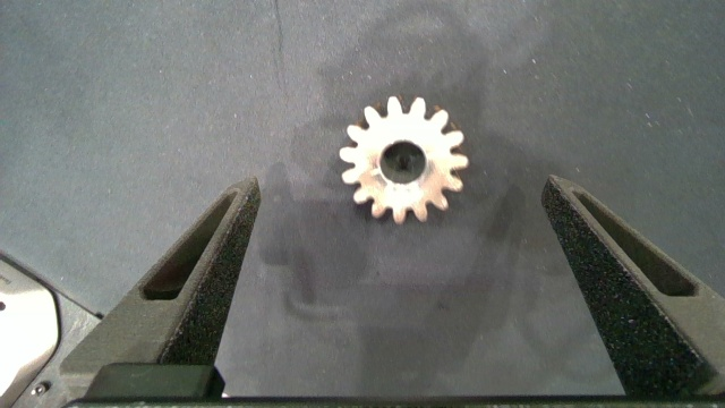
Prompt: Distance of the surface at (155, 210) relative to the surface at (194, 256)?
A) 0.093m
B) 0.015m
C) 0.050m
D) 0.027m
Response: A

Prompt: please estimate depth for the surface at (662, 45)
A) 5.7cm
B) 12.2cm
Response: B

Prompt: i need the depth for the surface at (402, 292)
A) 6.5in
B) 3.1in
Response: A

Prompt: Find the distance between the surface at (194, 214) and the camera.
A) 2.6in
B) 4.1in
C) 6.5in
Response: C

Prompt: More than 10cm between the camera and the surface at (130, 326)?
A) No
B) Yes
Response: A

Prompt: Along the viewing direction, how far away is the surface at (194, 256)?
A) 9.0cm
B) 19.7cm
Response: A

